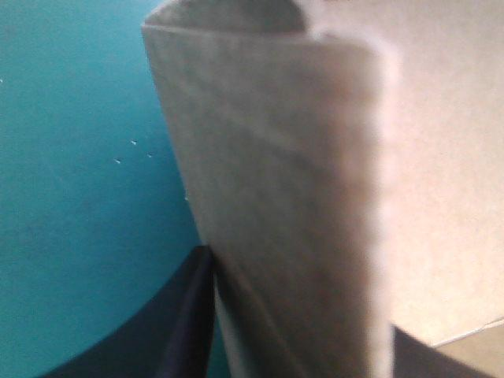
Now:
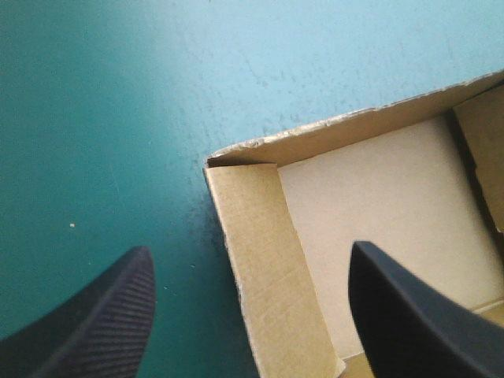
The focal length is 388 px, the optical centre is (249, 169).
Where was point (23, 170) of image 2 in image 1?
out of view
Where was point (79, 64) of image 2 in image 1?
out of view
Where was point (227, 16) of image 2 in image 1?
out of view
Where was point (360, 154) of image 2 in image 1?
out of view
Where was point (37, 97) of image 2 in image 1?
out of view
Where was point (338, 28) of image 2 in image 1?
out of view
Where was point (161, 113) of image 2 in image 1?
out of view
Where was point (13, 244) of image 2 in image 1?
out of view
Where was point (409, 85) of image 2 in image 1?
out of view
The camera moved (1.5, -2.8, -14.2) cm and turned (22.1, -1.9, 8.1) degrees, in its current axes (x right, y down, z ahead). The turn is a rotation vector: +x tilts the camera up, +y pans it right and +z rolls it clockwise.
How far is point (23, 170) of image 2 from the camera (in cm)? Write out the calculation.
In image 1: out of view, so can't triangulate
Depth ≈ 35.2 cm
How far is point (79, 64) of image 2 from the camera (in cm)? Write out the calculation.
In image 1: out of view, so can't triangulate
Depth ≈ 36.6 cm
